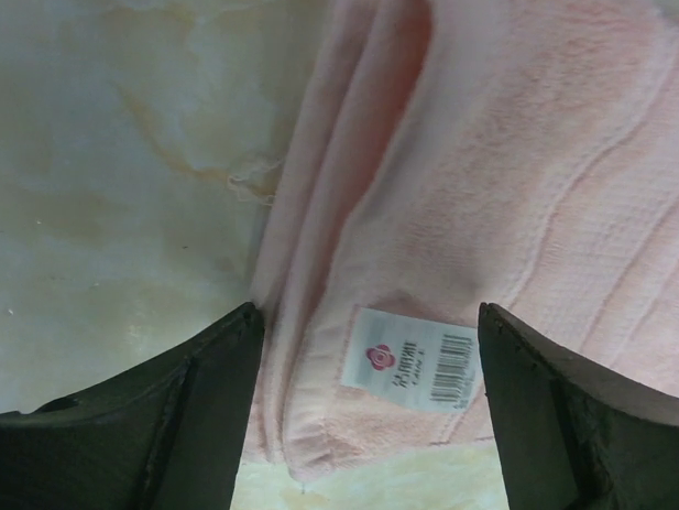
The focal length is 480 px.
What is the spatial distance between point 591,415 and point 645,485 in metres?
0.014

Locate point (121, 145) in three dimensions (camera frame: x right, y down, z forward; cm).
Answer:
(-5.3, -2.7, 12.0)

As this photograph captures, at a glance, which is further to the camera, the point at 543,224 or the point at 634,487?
the point at 543,224

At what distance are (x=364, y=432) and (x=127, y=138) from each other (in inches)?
5.01

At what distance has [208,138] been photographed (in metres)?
0.124

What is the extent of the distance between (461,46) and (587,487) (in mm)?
102

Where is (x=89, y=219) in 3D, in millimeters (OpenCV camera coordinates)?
(-65, -9, 128)

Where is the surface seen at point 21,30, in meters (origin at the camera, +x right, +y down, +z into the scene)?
(-0.067, -0.047, 0.103)

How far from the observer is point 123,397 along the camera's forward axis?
0.080m

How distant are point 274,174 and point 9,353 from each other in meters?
0.094

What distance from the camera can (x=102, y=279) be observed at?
0.138 meters

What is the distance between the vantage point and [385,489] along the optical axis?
0.773ft

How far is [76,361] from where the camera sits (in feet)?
0.494

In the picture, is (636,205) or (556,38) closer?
(556,38)

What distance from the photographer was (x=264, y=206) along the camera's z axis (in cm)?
13.8

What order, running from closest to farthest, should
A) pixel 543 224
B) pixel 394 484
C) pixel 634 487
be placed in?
pixel 634 487 < pixel 543 224 < pixel 394 484

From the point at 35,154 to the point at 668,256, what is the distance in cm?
20.5

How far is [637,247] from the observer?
165mm

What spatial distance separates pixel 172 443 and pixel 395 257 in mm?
83

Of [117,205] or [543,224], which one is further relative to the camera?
[543,224]

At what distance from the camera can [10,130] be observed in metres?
0.112

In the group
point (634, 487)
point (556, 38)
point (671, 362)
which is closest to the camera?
point (634, 487)

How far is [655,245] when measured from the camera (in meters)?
0.166
